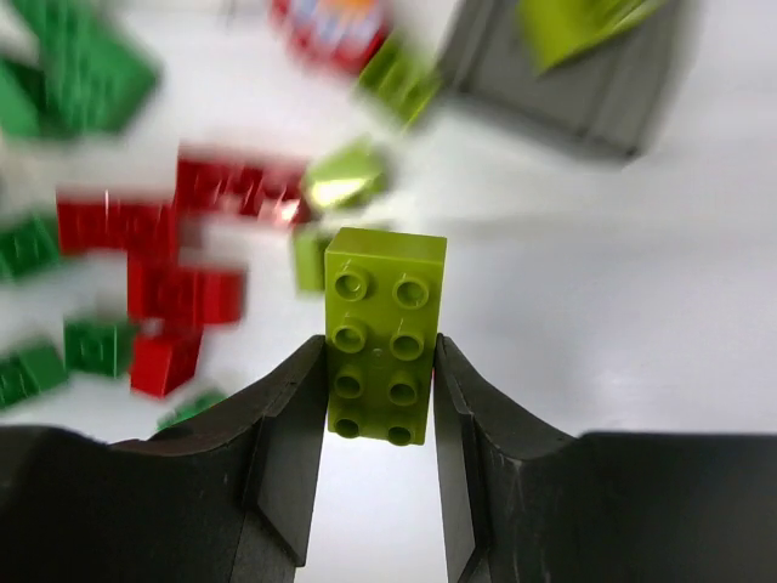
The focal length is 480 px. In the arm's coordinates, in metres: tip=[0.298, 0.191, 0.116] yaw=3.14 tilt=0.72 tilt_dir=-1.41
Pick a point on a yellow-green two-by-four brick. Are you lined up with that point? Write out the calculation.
Yellow-green two-by-four brick: pixel (384, 304)
Spot straight below the gripper: (380, 349)
Error right in the image ≈ 0.004 m
Error up in the image ≈ 0.018 m
Image right, in the arm's axes = (cos(yaw), sin(yaw)) = (cos(3.14), sin(3.14)) = (-1.000, 0.002)
Image up, in the arm's axes = (-sin(yaw), cos(yaw)) = (-0.002, -1.000)
Move = error right × image right + error up × image up = 0.004 × (-1.000, 0.002) + 0.018 × (-0.002, -1.000) = (-0.004, -0.018) m
New position = tip + move = (0.298, 0.191) + (-0.004, -0.018) = (0.294, 0.173) m
Distance to move = √((-0.004)² + (-0.018)²) = 0.018 m
Lined up (within 0.02 m)? 0.018 < 0.02, so yes
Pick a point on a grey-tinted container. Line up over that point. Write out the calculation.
Grey-tinted container: pixel (571, 73)
Spot straight below the gripper: (380, 349)
Error right in the image ≈ 0.072 m
Error up in the image ≈ 0.107 m
Image right, in the arm's axes = (cos(yaw), sin(yaw)) = (cos(3.14), sin(3.14)) = (-1.000, 0.002)
Image up, in the arm's axes = (-sin(yaw), cos(yaw)) = (-0.002, -1.000)
Move = error right × image right + error up × image up = 0.072 × (-1.000, 0.002) + 0.107 × (-0.002, -1.000) = (-0.072, -0.107) m
New position = tip + move = (0.298, 0.191) + (-0.072, -0.107) = (0.226, 0.084) m
Distance to move = √((-0.072)² + (-0.107)²) = 0.129 m
Already lined up (within 0.02 m)? 0.129 ≥ 0.02, so no
